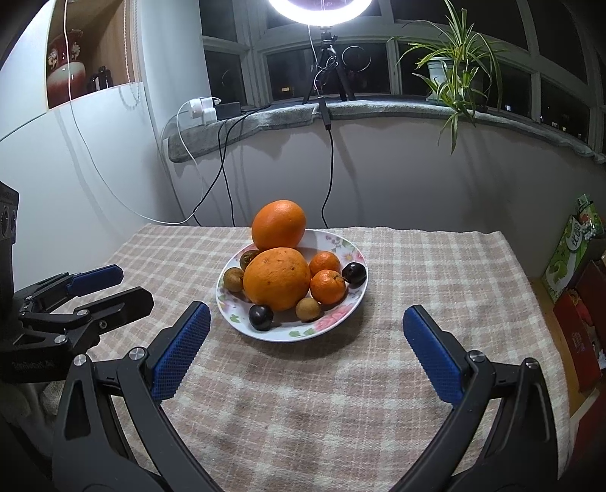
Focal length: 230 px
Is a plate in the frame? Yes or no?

Yes

